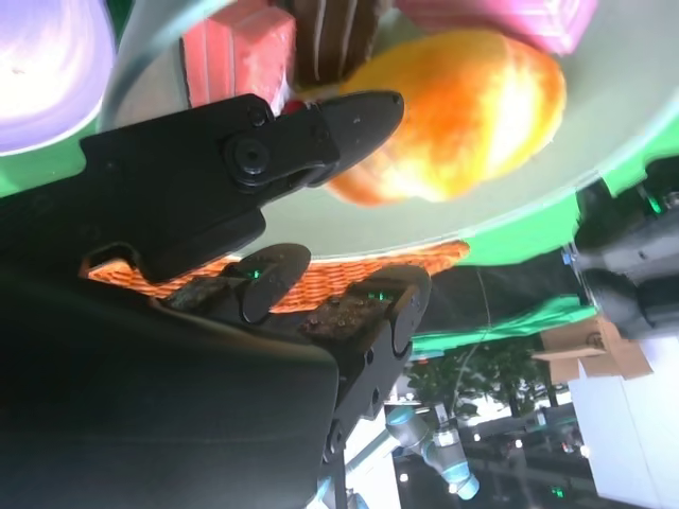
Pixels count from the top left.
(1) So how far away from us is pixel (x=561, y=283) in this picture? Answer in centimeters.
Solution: 112.1 cm.
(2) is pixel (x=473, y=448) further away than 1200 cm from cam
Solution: No.
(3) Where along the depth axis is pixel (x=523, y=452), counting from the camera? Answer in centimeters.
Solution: 489.8 cm.
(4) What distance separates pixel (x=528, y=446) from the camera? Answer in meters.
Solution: 4.866 m.
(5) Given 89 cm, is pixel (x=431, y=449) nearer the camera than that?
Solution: No.
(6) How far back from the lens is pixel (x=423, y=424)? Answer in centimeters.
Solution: 155.8 cm.
